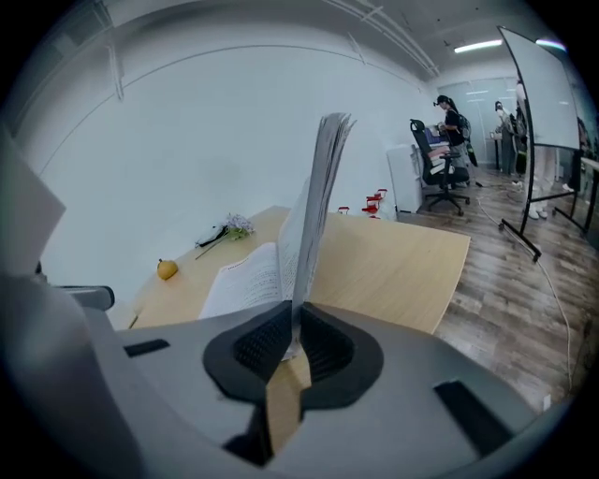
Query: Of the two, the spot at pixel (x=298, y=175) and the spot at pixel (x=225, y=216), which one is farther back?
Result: the spot at pixel (x=298, y=175)
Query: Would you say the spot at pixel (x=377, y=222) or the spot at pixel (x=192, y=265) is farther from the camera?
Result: the spot at pixel (x=192, y=265)
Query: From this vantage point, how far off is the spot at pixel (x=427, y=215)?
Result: 142.9 centimeters
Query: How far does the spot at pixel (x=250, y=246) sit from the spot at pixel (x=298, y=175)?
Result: 80.5 centimeters
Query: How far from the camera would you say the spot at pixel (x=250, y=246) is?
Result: 44.5 centimeters
